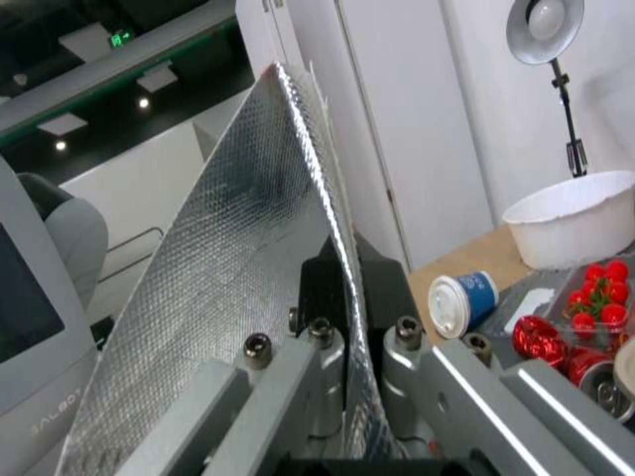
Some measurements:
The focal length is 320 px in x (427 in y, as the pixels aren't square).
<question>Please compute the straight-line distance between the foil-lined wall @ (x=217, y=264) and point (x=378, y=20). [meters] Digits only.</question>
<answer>1.282</answer>
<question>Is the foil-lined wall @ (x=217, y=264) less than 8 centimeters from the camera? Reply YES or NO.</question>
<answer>NO</answer>
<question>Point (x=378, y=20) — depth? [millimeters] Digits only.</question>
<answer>1233</answer>
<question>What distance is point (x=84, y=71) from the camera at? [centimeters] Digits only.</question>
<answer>360.2</answer>
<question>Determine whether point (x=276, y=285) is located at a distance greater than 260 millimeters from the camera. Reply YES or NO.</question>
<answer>NO</answer>
